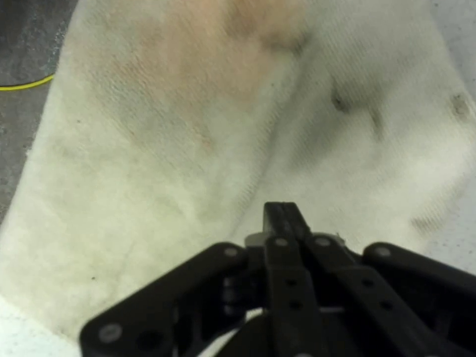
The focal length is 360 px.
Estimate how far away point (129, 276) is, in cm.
22.3
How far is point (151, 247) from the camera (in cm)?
21.7
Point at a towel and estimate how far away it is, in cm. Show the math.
Pixel: (233, 104)
Endpoints: (23, 170), (471, 170)
Apparent span = 471 - 23 = 448 px
Real span ≈ 25.4 cm
Depth = focal length · real span / apparent span = 360 · 25.4 / 448 = 20.4 cm
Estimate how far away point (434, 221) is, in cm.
22.9
